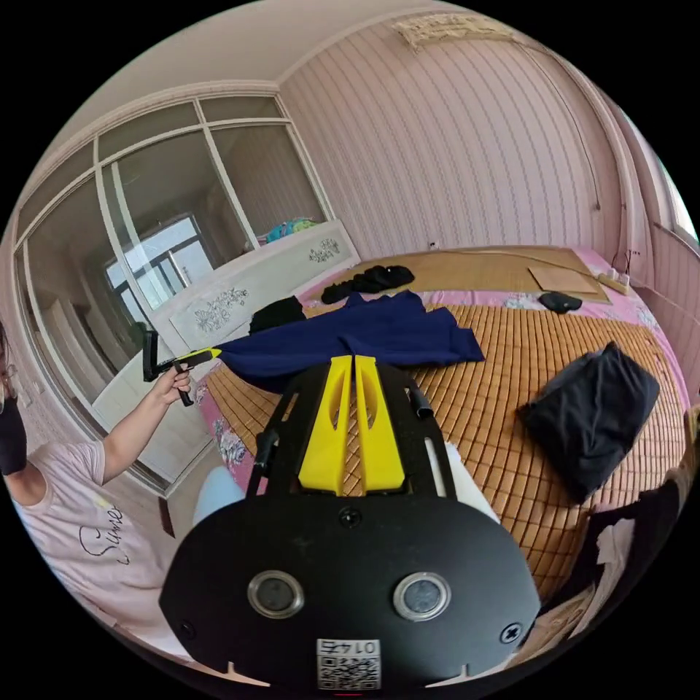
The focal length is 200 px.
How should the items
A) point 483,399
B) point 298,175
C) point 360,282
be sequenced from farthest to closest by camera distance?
point 298,175 > point 360,282 > point 483,399

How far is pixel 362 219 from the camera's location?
193.0cm

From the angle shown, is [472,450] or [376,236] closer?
[472,450]

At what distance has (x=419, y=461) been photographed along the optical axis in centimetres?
6.3

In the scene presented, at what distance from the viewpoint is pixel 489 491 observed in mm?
280

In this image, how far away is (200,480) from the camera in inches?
50.05

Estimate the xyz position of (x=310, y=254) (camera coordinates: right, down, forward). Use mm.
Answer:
(-384, -978, 1811)

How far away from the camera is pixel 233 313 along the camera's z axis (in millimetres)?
1385

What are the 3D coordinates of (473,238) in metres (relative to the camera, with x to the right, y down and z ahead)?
(1.088, -1.049, 1.446)

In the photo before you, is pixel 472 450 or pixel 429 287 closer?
pixel 472 450

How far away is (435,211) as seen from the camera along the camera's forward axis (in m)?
1.493

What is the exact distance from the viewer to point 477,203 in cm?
122.7

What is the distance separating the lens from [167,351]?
1064mm

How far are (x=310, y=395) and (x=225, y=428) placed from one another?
0.849 meters

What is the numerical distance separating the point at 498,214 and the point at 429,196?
2.069 feet

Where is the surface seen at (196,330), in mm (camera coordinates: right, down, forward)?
(-1092, -184, 1203)

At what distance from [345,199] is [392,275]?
1.351 meters

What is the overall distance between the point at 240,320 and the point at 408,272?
50.48 inches

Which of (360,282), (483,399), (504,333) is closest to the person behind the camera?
(483,399)

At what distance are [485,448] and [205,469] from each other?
78.36 inches

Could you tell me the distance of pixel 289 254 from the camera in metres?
1.665

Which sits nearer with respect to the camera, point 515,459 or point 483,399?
point 515,459

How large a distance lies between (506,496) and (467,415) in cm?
20.8
